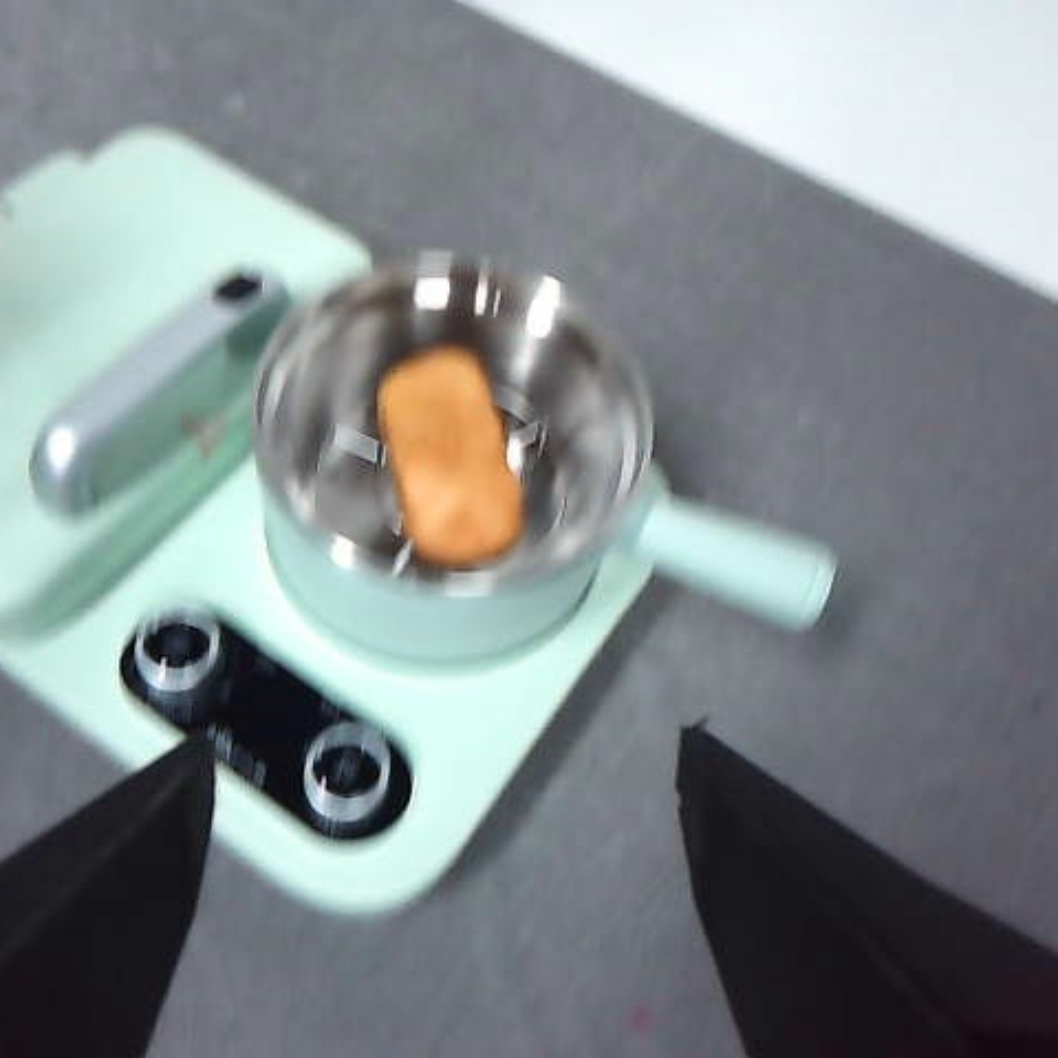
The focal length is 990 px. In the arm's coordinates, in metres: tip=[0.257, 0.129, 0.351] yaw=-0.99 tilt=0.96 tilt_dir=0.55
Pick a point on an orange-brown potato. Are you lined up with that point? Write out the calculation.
Orange-brown potato: pixel (439, 419)
Where the gripper would land if lowered vertically: below the image
Offset right in the image ≈ 0.005 m
Offset up in the image ≈ 0.207 m
Image right, in the arm's axes = (cos(yaw), sin(yaw)) = (cos(-0.99), sin(-0.99)) = (0.549, -0.836)
Image up, in the arm's axes = (-sin(yaw), cos(yaw)) = (0.836, 0.549)
Move = offset right × image right + offset up × image up = 0.005 × (0.549, -0.836) + 0.207 × (0.836, 0.549) = (0.176, 0.109) m
New position = tip + move = (0.257, 0.129) + (0.176, 0.109) = (0.433, 0.238) m
Length of the move = √(0.176² + 0.109²) = 0.207 m
Lined up (within 0.02 m)? 0.207 ≥ 0.02, so no
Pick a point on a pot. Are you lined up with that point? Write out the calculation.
Pot: pixel (571, 402)
Where the gripper would land if lowered vertically: below the image
Offset right in the image ≈ 0.062 m
Offset up in the image ≈ 0.235 m
Image right, in the arm's axes = (cos(yaw), sin(yaw)) = (cos(-0.99), sin(-0.99)) = (0.549, -0.836)
Image up, in the arm's axes = (-sin(yaw), cos(yaw)) = (0.836, 0.549)
Move = offset right × image right + offset up × image up = 0.062 × (0.549, -0.836) + 0.235 × (0.836, 0.549) = (0.230, 0.077) m
New position = tip + move = (0.257, 0.129) + (0.230, 0.077) = (0.487, 0.206) m
Length of the move = √(0.230² + 0.077²) = 0.243 m
Lined up (within 0.02 m)? 0.243 ≥ 0.02, so no
